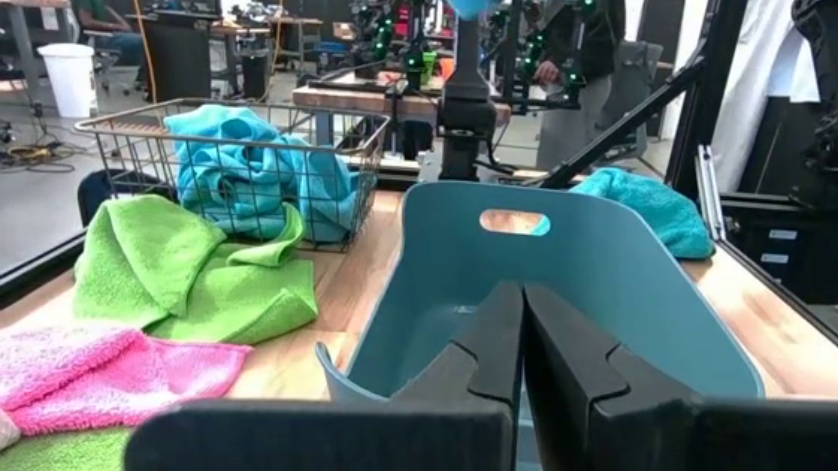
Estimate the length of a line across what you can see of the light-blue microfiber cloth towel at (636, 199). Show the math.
True span ~ 17.9 cm
Opposite edges: (593, 172), (713, 248)
Span in pixels = sqrt((713 - 593)**2 + (248 - 172)**2) = 142 px
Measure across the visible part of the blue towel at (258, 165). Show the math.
True span ~ 12.5 cm
Opposite edges: (249, 234), (265, 122)
Span in pixels = sqrt((265 - 249)**2 + (234 - 122)**2) = 113 px
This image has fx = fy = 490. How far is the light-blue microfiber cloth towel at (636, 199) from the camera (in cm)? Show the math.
Distance from the camera = focal length * true span / span in pixels = 490 * 17.9 / 142 = 61.8 cm
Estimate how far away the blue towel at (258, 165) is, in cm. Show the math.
Distance from the camera = focal length * true span / span in pixels = 490 * 12.5 / 113 = 54.2 cm
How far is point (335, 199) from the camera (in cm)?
54.2
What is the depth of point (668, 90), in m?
0.72
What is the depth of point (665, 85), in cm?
72.7
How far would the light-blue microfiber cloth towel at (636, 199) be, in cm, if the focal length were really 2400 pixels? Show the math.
Distance from the camera = focal length * true span / span in pixels = 2400 * 17.9 / 142 = 302.5 cm
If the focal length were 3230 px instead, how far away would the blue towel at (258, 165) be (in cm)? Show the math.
Distance from the camera = focal length * true span / span in pixels = 3230 * 12.5 / 113 = 357.3 cm
